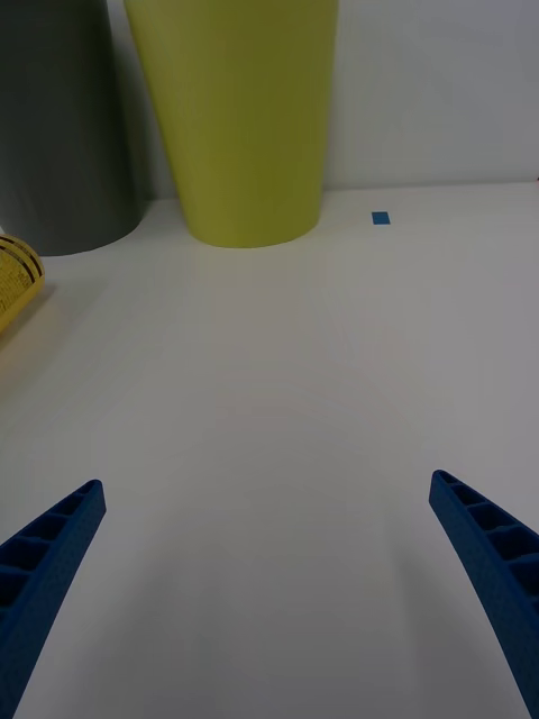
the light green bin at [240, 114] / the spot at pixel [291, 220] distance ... 12.1 cm
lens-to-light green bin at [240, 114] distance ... 38.0 cm
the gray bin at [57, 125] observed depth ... 41.8 cm
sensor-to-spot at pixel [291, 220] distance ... 47.0 cm
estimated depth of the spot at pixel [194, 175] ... 43.6 cm
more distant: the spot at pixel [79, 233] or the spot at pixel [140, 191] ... The spot at pixel [140, 191]
